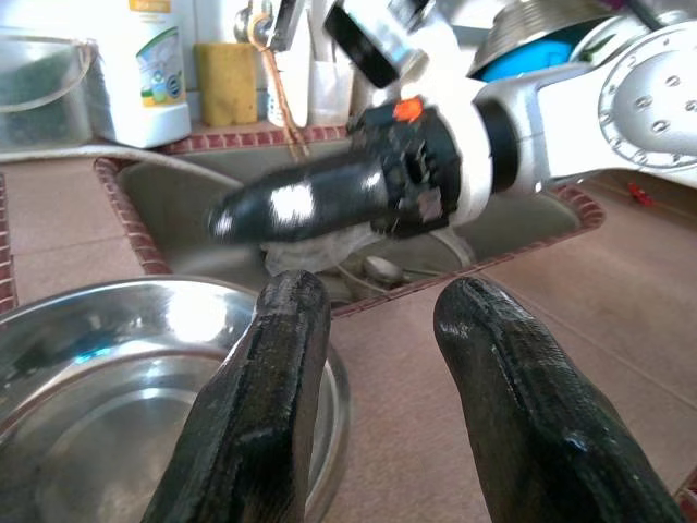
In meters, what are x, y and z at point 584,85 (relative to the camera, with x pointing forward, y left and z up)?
(0.179, -0.095, 0.071)

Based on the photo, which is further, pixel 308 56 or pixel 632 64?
pixel 308 56

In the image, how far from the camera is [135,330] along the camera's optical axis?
184mm

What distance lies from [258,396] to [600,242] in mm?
353

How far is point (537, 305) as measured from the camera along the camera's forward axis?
25.7cm

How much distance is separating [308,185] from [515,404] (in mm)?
111

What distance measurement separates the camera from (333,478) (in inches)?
5.49

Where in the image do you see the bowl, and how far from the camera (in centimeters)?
(99, 382), 17.4 centimeters

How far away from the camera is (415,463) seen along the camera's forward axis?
0.522 feet

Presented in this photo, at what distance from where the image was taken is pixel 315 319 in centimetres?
8.4

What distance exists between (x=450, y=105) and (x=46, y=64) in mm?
352

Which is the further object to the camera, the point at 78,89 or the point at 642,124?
the point at 78,89

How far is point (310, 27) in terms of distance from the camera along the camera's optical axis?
0.501 metres

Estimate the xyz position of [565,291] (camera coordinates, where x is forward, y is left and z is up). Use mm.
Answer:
(274, -134, -20)

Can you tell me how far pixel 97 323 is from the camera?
0.178m

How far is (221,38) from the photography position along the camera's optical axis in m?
0.512

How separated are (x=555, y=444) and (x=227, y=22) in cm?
56.9

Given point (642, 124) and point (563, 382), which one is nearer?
point (563, 382)
